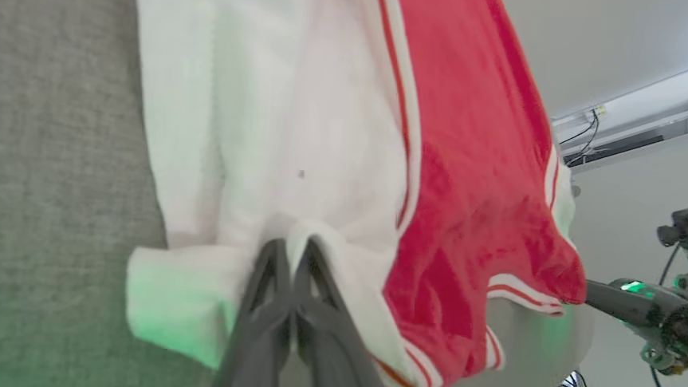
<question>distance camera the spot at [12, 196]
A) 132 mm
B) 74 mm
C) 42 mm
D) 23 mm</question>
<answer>B) 74 mm</answer>
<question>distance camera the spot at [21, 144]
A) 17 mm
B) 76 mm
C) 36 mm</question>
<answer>B) 76 mm</answer>
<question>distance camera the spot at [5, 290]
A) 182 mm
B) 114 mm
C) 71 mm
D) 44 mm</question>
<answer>C) 71 mm</answer>
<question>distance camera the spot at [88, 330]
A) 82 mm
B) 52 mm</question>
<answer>A) 82 mm</answer>
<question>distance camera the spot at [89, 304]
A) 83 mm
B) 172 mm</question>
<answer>A) 83 mm</answer>
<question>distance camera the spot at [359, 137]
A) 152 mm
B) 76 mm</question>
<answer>A) 152 mm</answer>
